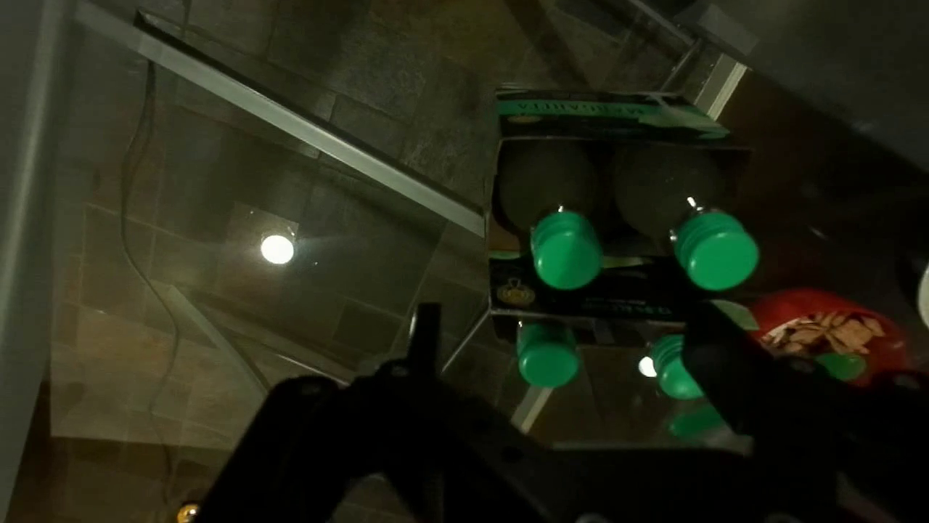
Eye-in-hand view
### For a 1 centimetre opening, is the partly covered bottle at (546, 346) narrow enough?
No.

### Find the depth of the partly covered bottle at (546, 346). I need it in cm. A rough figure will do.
21

